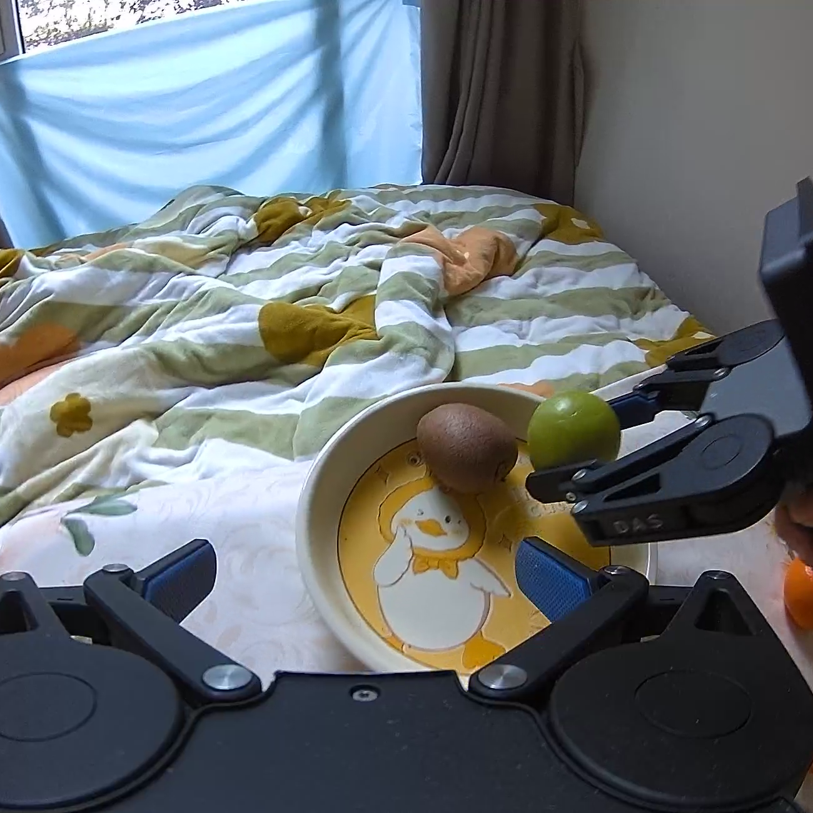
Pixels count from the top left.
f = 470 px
**gripper aperture needed for the brown kiwi? Use cm.**
My estimate is 5.3cm.

**How far is it from the striped quilt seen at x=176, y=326 over to the white floral tablecloth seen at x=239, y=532? Use cm.**
The distance is about 50.3cm.

**Please tell me the depth of the white floral tablecloth as seen from the camera. Use cm.**
That's 26.8cm.

**Checking: how far is the cream bowl seen at x=324, y=500 from the green fruit seen at x=572, y=429? Use cm.**
About 13.6cm.

